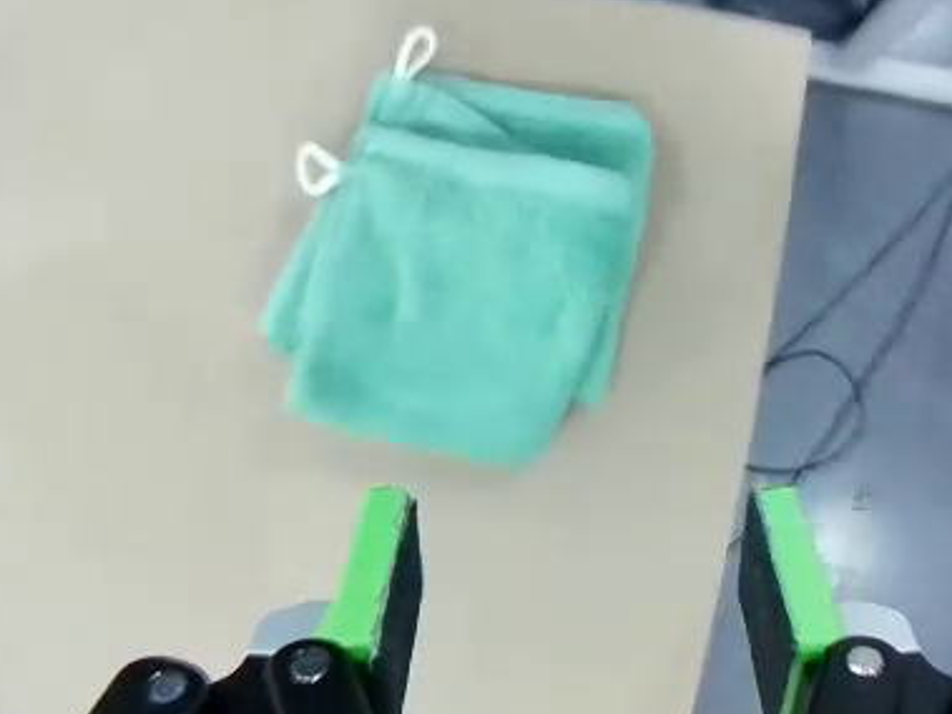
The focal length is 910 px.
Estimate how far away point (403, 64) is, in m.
0.54
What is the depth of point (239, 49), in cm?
55.8
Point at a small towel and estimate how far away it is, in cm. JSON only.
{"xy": [453, 292], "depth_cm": 51.9}
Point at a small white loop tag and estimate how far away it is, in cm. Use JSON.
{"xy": [317, 169], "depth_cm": 55.6}
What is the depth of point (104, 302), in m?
0.56
